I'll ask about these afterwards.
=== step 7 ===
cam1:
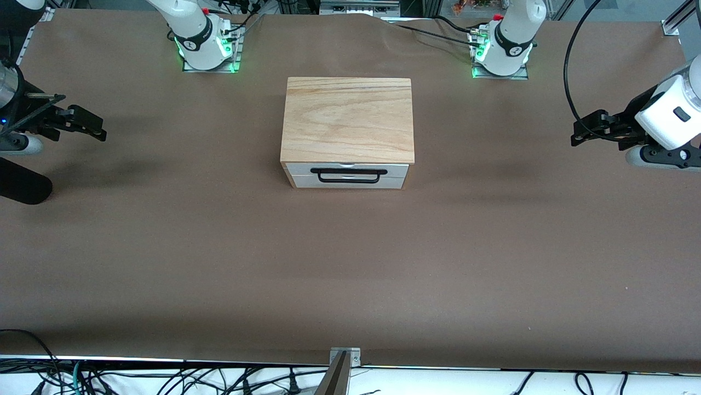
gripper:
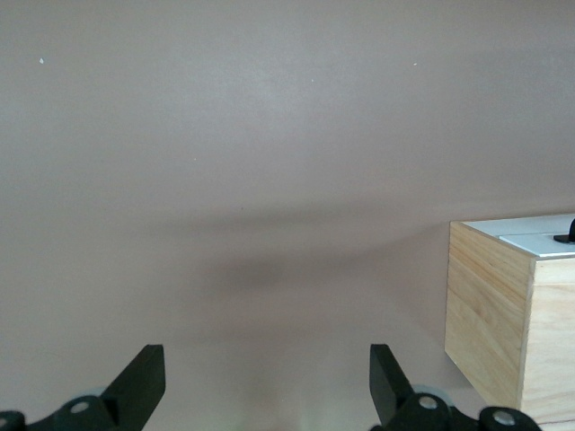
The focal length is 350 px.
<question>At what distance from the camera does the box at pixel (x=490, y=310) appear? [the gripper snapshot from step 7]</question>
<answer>I'd estimate 0.506 m.</answer>
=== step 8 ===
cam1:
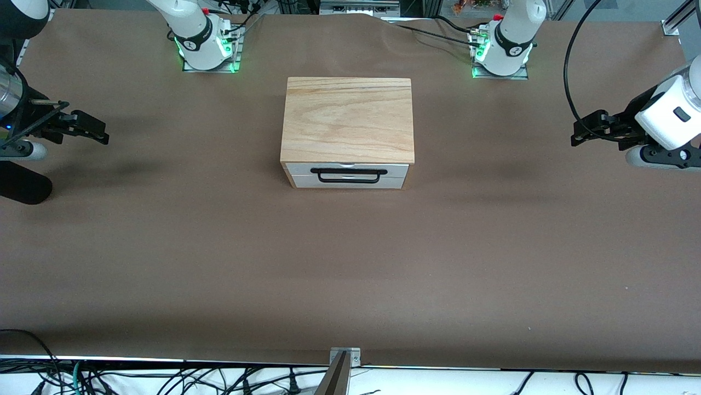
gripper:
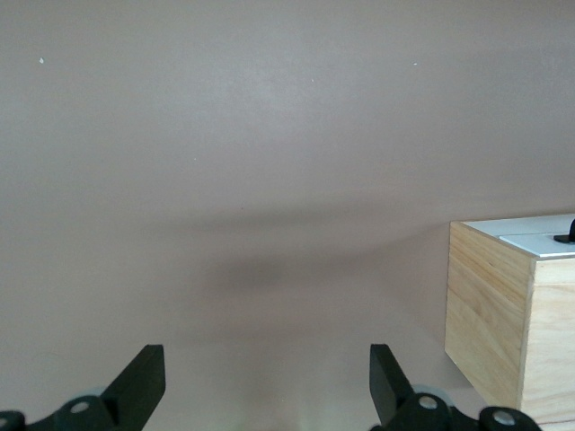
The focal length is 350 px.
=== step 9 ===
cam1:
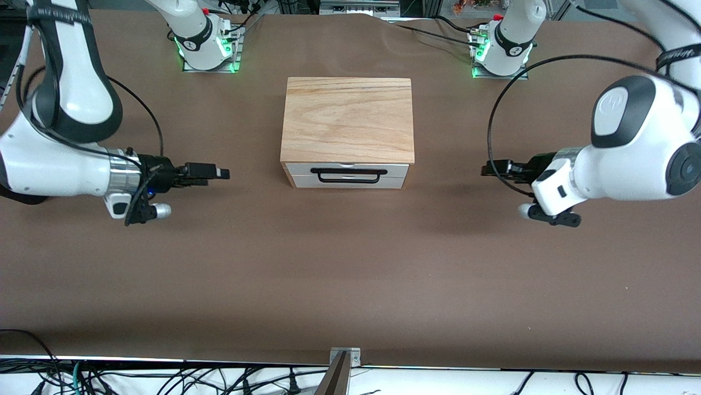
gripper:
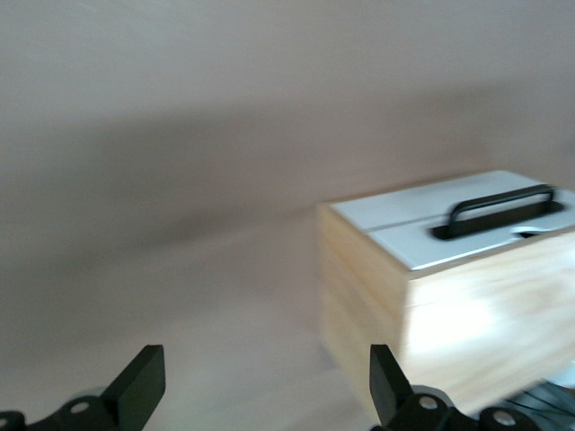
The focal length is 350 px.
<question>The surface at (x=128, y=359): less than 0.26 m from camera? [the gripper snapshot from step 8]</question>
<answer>no</answer>
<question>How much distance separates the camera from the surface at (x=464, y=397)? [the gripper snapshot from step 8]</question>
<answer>0.689 m, roughly.</answer>
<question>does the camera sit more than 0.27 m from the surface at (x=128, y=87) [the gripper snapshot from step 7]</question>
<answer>yes</answer>
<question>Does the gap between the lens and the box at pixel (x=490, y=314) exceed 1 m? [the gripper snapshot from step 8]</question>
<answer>no</answer>
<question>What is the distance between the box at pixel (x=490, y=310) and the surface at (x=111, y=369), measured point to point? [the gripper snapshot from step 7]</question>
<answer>I get 0.655 m.</answer>
